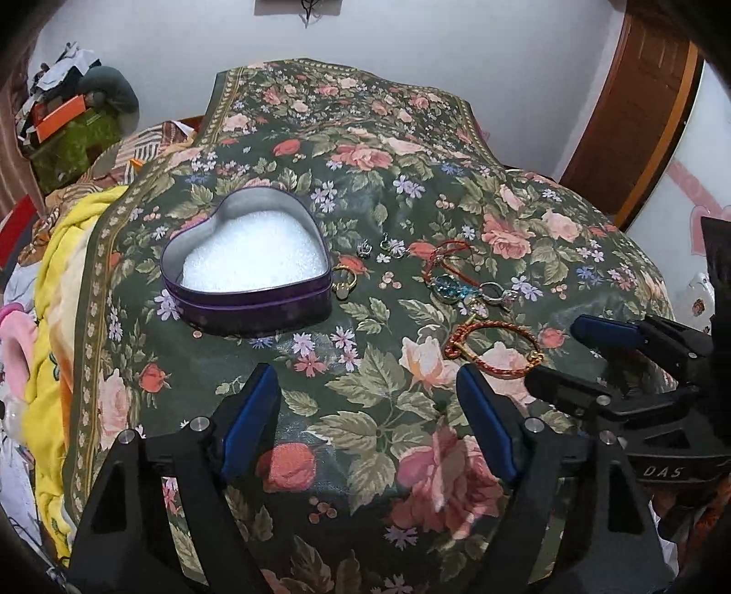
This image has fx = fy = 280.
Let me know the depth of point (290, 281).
140 mm
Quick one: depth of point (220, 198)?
210 mm
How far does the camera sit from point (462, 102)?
704 mm
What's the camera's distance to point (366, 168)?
232 mm
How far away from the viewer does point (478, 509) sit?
96 mm
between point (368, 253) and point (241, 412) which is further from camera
point (368, 253)
